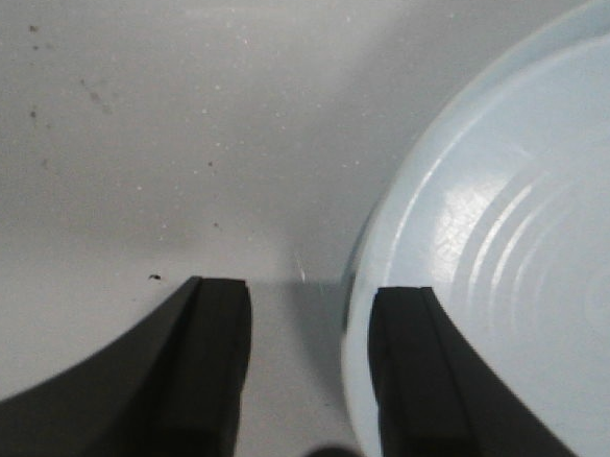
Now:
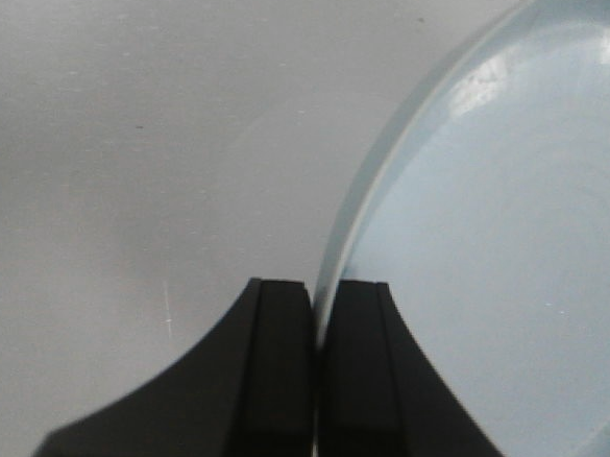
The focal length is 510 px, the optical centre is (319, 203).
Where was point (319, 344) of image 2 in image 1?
on the gripper
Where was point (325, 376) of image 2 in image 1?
on the gripper
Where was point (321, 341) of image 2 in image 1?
on the gripper
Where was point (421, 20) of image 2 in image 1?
out of view
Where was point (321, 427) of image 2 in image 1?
on the gripper
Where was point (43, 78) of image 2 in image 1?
out of view
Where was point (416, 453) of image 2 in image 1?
on the gripper
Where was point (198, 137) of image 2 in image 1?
out of view
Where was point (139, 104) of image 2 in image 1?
out of view
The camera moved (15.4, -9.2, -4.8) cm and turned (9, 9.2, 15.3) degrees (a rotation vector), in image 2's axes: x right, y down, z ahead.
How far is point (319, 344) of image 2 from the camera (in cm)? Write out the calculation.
Same point in image 1: it moves with the camera, so can't triangulate
Depth ≈ 9.8 cm
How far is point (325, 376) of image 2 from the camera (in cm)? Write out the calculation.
Same point in image 1: it moves with the camera, so can't triangulate
Depth ≈ 8.6 cm
